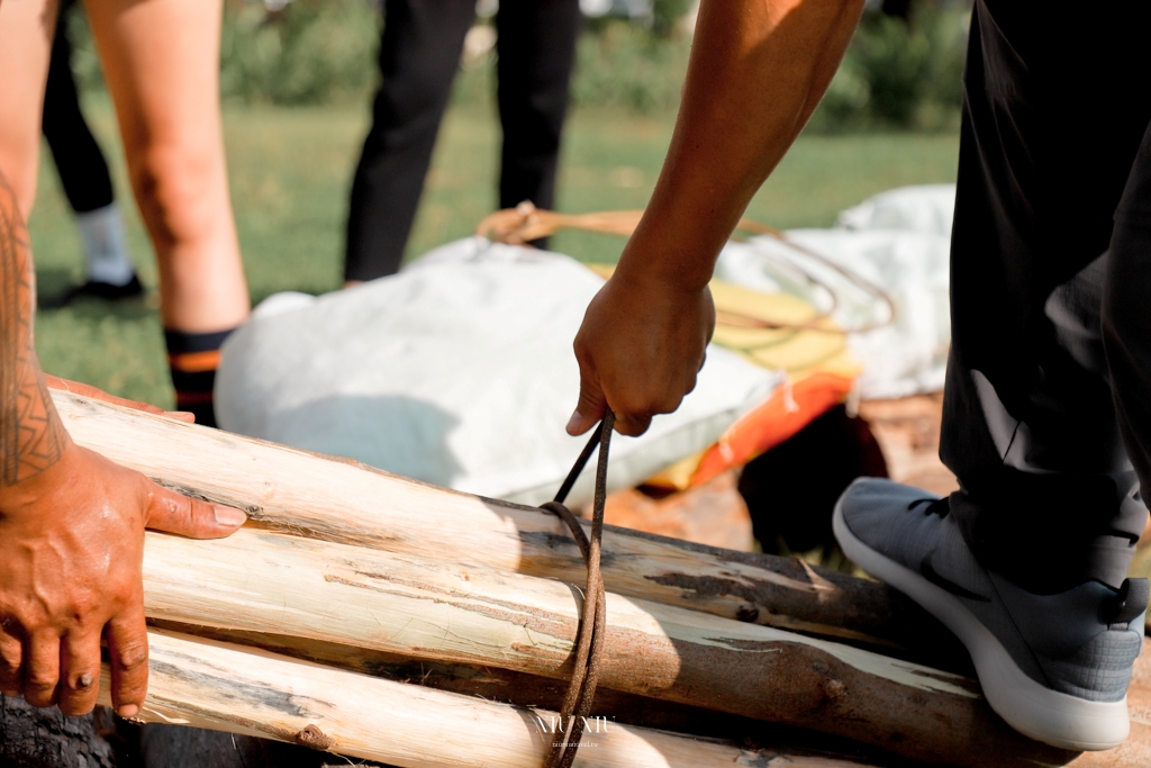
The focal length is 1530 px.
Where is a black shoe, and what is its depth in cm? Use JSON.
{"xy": [94, 292], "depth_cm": 277.4}
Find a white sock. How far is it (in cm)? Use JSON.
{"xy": [105, 245], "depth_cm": 277.9}
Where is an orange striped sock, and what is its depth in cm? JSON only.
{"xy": [195, 370], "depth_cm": 190.3}
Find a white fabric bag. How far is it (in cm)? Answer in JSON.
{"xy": [454, 376], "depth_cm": 177.6}
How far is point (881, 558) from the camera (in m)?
1.59
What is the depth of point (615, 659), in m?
1.44
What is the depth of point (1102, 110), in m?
1.38
